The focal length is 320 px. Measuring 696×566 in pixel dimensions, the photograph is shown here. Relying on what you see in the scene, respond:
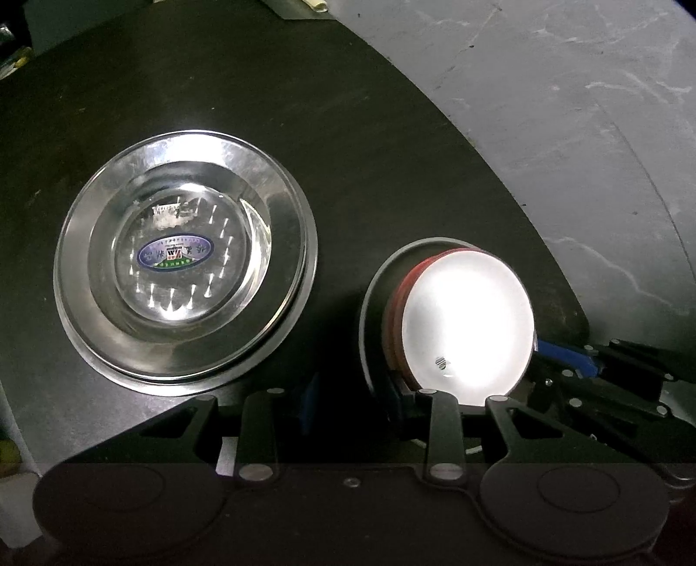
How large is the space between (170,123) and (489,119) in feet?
1.007

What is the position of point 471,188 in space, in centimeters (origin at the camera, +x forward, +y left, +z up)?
(29.2, -11.7, 10.4)

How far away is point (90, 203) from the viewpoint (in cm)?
14.6

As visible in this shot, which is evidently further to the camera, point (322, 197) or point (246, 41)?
point (246, 41)

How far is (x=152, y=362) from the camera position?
0.472 ft

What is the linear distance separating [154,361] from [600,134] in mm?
376

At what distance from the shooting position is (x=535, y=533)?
0.037 meters

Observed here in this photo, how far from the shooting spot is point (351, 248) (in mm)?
229

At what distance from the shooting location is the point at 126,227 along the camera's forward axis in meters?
0.167

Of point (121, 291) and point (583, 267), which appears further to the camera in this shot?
point (583, 267)

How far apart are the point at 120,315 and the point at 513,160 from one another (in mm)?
368

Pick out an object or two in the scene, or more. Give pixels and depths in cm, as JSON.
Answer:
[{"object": "steel bowl", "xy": [182, 257], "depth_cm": 17.9}, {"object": "wide steel plate", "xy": [78, 314], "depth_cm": 13.1}]

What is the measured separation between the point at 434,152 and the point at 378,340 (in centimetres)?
21.9

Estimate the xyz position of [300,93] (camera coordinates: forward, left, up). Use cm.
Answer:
(25.9, 4.9, 18.8)

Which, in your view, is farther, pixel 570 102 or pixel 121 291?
pixel 570 102

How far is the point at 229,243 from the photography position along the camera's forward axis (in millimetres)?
190

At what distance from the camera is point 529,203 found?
0.306 meters

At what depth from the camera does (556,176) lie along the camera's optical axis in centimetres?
26.2
